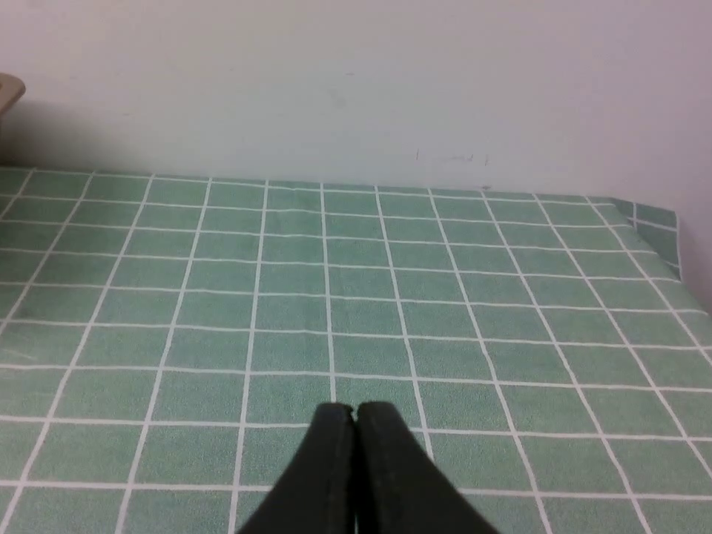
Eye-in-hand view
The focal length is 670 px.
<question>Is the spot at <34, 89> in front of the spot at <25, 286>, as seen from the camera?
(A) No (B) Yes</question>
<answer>A</answer>
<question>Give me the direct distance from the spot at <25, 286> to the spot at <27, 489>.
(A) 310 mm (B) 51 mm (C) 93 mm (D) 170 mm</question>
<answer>D</answer>
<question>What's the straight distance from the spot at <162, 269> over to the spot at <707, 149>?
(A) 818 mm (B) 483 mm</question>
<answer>B</answer>
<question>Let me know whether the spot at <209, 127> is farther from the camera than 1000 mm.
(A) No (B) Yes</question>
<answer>A</answer>
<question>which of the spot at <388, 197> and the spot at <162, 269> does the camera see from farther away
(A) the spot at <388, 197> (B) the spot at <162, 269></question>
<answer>A</answer>
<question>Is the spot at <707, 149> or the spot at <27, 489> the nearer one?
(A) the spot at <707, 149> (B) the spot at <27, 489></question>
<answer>B</answer>
